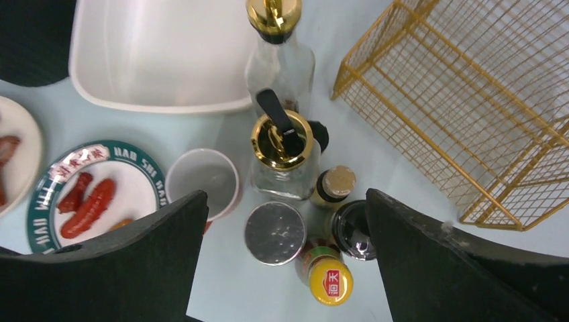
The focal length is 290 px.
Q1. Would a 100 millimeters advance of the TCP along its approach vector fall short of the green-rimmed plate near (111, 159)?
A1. yep

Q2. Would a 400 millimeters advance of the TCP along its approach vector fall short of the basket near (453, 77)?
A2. nope

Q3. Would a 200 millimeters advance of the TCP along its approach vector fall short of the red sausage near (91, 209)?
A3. nope

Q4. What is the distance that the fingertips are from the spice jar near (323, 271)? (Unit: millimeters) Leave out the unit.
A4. 96

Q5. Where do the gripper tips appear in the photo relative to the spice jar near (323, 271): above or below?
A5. above

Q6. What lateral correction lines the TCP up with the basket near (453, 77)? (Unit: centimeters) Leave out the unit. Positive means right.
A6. 24.9

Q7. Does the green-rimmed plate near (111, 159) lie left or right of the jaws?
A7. left

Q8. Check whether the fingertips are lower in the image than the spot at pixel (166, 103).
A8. yep

